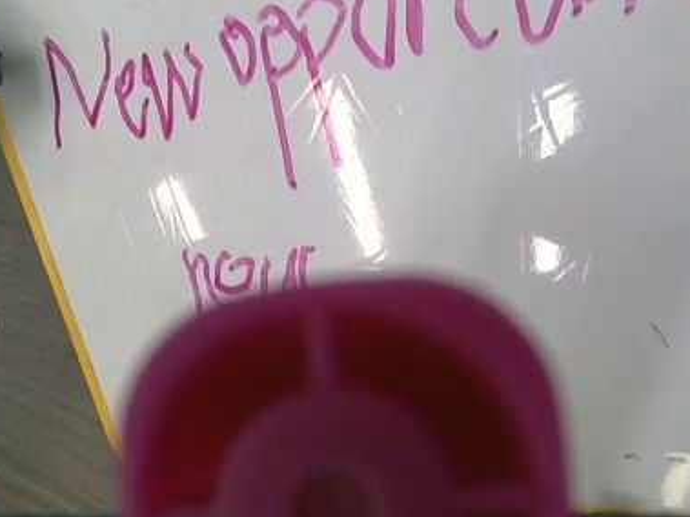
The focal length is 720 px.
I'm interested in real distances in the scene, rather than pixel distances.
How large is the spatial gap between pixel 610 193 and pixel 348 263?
0.083 metres

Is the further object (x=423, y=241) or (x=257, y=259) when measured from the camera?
(x=257, y=259)

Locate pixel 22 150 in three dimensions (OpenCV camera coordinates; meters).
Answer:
(-0.125, -0.041, 0.281)

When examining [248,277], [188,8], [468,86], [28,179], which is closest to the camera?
[468,86]

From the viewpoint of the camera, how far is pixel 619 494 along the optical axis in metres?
0.212

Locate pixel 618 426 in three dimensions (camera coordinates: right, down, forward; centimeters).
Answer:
(8.1, 5.0, 20.5)

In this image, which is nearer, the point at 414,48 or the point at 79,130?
the point at 414,48

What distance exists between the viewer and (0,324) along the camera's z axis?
1.396 ft

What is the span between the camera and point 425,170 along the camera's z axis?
0.684 ft

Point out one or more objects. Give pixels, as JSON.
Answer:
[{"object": "pink marker", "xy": [346, 510]}]

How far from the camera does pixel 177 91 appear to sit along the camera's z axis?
0.781 feet

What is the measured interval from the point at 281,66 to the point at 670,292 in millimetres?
129

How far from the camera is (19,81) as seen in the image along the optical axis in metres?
0.269

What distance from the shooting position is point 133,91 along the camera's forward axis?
0.807 feet

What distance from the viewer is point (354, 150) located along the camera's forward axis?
21.6cm

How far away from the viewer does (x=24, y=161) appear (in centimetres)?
28.2

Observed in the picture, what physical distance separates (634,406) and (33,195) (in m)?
0.233

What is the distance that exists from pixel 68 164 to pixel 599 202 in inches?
7.53
